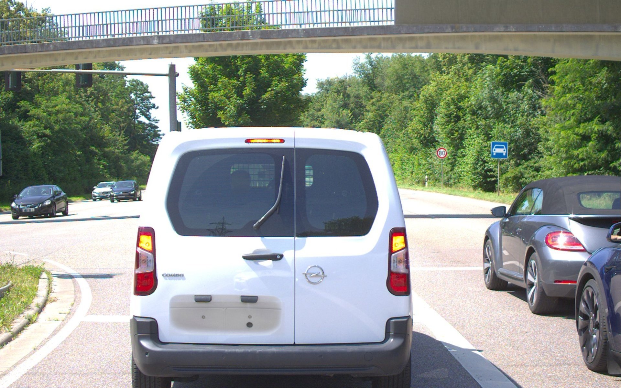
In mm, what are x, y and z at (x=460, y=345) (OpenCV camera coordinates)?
(1339, 1364, 9781)

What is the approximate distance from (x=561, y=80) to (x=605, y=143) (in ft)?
40.0

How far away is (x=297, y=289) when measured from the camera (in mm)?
6561

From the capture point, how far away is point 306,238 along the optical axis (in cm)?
663

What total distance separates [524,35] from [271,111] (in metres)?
15.2

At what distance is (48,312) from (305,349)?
238 inches

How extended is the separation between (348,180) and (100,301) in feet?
22.4

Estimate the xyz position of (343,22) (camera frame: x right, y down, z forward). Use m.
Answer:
(1.18, -5.50, 36.65)

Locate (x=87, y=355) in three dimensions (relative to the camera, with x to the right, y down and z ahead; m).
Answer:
(-1.82, 1.36, 9.15)

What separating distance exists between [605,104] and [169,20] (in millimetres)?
19375

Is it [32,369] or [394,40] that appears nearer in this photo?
[32,369]

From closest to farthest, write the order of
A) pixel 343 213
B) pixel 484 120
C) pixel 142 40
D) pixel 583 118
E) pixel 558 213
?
1. pixel 343 213
2. pixel 558 213
3. pixel 142 40
4. pixel 583 118
5. pixel 484 120

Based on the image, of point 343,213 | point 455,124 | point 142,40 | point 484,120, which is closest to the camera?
point 343,213

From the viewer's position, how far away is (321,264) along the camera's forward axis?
260 inches

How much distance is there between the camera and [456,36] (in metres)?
36.4

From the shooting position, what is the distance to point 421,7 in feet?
118

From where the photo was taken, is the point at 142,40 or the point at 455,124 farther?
the point at 455,124

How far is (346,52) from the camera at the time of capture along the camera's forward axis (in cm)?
3864

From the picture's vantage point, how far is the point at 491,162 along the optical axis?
65.8 meters

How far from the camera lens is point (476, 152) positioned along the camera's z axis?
69.4 metres

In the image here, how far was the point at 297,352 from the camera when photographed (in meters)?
6.54

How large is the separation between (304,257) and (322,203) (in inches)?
13.4
